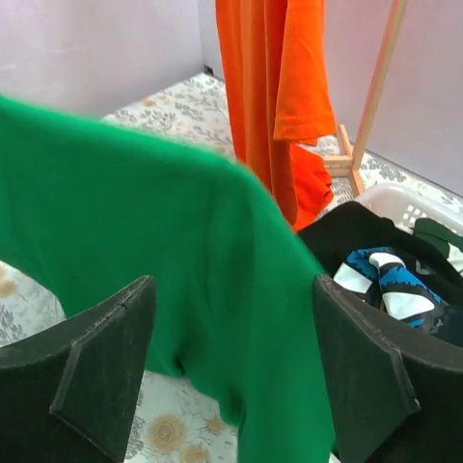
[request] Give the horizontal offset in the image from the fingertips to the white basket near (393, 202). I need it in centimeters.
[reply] Right 21.6 cm.
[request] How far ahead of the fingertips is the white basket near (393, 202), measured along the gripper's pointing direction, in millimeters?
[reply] 293 mm.
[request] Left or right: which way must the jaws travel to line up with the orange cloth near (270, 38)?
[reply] Right.
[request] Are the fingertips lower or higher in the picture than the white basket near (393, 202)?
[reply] Lower.
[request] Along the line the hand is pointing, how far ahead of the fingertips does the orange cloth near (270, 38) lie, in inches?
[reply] 10.7 in.
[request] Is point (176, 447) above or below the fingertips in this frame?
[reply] Below.
